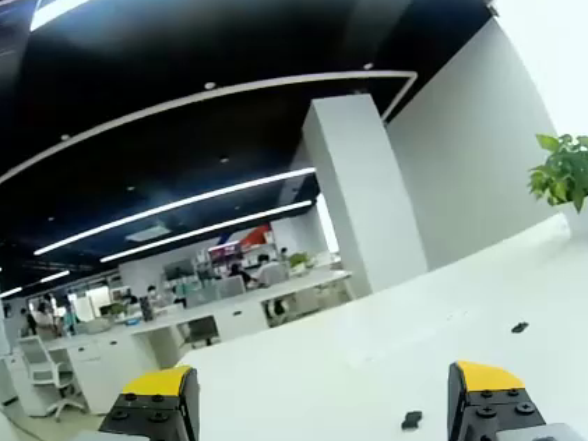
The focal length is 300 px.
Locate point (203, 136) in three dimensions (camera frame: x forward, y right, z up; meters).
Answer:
(2.916, -0.956, 0.882)

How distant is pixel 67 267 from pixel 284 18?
16.490ft

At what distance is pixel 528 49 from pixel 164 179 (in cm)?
399.0

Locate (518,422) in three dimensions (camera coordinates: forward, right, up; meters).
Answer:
(0.054, 0.067, -0.061)

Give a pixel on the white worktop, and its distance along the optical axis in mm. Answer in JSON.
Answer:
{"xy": [317, 440], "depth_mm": 275}

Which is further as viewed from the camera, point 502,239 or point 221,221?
point 221,221

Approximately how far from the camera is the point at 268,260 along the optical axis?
4335 mm

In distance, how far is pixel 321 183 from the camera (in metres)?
3.091

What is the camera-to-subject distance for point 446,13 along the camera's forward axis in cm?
173.1

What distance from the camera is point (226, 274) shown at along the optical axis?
4271 millimetres

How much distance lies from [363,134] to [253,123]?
1149 millimetres

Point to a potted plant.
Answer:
(576, 176)

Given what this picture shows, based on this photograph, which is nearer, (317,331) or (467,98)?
(317,331)

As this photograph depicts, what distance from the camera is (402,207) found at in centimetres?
263.7

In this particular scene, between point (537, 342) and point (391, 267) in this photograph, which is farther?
point (391, 267)

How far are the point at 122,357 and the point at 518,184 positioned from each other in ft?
11.411

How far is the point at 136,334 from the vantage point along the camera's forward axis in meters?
2.100

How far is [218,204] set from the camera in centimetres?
447.7

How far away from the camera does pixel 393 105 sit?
10.334 ft
